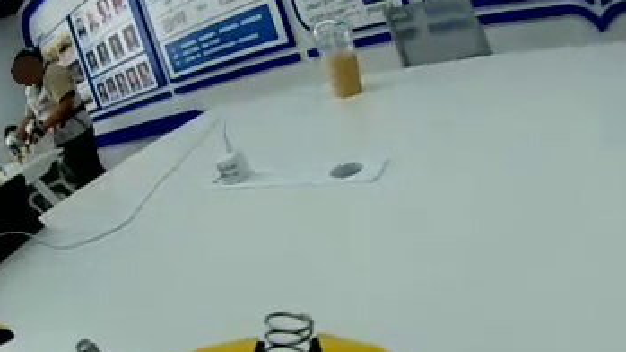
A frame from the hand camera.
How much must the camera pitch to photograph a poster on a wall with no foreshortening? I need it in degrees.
23
